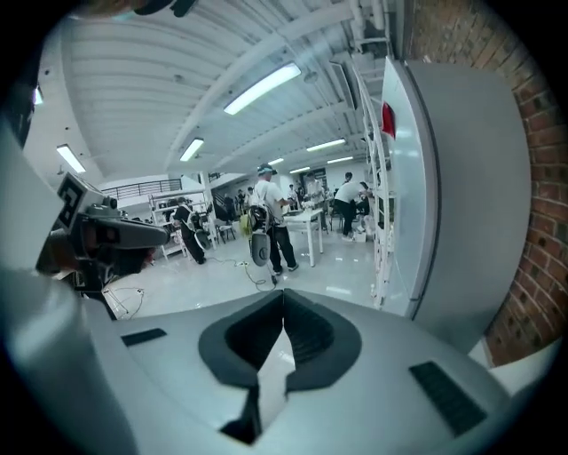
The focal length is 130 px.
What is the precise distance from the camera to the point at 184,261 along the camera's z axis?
2.881 metres

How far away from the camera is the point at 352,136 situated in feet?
11.671

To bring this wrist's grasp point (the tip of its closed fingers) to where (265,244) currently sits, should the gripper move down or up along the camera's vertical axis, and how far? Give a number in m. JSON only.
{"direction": "down", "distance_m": 0.189}

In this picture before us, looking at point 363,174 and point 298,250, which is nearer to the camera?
point 298,250

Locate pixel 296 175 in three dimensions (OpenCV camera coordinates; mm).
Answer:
(479, -1749, 4489)

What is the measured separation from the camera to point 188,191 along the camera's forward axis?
3770 mm

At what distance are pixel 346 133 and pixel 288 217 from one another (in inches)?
142.42

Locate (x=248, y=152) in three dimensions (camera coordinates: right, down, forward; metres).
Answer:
(-1.061, -2.219, 3.695)

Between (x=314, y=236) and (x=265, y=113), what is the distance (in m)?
2.950

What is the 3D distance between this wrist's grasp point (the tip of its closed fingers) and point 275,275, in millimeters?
1895

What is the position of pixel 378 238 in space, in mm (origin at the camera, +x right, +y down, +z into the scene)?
(1297, 176, 1594)

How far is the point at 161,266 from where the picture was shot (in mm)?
2720

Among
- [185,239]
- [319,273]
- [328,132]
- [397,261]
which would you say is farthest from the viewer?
[328,132]

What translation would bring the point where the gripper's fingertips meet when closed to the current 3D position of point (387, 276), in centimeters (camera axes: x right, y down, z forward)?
(80.4, 33.8, 72.9)

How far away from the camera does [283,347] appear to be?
836 millimetres

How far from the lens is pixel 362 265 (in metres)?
1.725

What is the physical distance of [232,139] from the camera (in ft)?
9.933

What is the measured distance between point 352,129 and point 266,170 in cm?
348.3

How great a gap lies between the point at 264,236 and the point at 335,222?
3.236 m

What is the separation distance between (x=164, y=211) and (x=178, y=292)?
9.152 ft

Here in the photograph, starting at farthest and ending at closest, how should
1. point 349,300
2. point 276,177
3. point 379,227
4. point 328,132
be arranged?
point 276,177, point 328,132, point 379,227, point 349,300

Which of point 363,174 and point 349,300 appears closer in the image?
point 349,300

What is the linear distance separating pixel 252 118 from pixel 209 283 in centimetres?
325.3

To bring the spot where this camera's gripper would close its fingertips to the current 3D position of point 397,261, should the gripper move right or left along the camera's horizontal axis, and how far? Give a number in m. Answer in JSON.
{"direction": "right", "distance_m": 0.637}

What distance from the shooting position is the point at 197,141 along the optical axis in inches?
83.49

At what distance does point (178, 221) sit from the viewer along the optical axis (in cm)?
235.1
